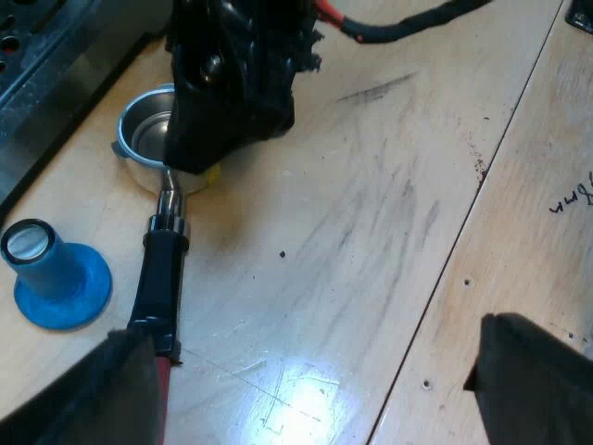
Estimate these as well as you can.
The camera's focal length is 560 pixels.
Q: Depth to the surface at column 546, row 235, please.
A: 0.372 m
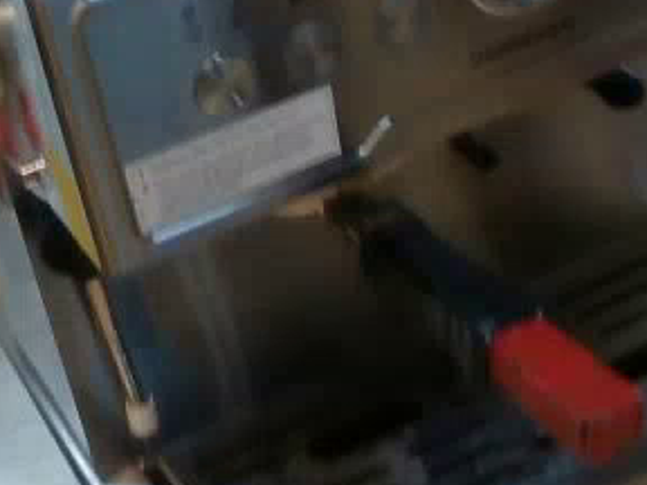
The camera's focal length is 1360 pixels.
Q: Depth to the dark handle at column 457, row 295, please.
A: 0.433 m
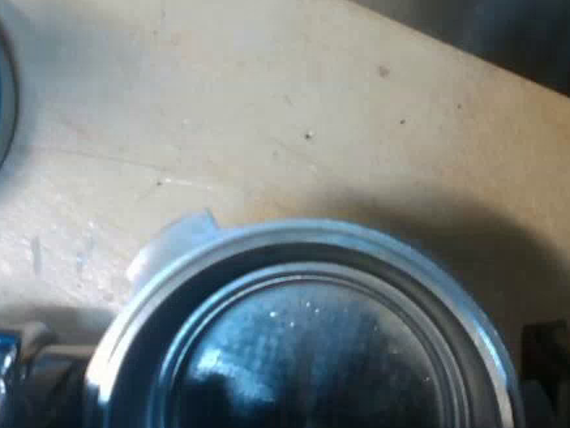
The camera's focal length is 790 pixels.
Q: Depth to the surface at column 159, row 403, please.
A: 0.113 m
